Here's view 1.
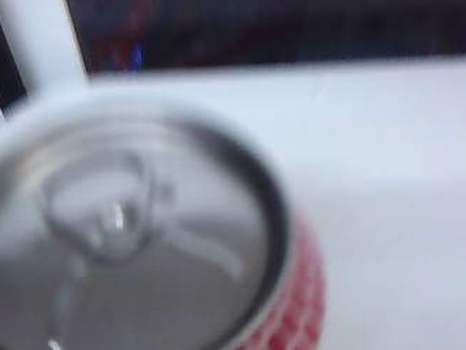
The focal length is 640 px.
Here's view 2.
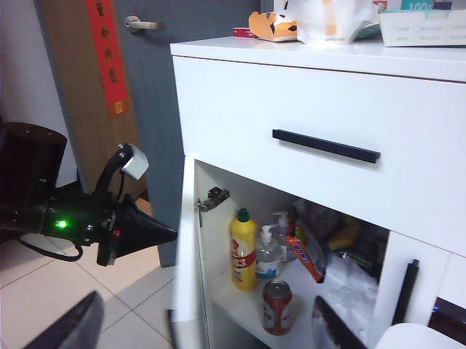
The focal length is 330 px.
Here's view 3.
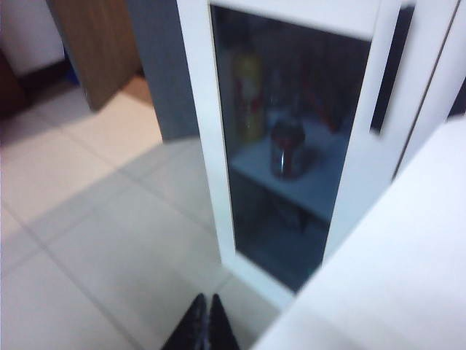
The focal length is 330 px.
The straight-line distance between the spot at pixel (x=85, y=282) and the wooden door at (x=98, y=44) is 125 cm.
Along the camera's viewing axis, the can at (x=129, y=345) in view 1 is 9 cm out.
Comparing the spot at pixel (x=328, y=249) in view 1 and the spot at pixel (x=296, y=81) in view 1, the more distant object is the spot at pixel (x=296, y=81) in view 1.
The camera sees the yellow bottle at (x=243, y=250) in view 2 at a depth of 80 cm.
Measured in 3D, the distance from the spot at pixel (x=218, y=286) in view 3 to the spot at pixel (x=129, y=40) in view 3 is 152 cm.
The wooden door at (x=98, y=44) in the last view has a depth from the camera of 174 cm.
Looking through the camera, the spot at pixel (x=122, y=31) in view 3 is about 184 cm away.
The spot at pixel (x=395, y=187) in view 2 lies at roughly 39 cm from the camera.
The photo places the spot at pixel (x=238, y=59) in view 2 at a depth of 48 cm.
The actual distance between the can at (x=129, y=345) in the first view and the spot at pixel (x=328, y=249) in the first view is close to 15 cm.
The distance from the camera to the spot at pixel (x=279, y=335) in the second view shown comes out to 75 cm.
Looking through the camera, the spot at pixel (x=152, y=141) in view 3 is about 163 cm away.
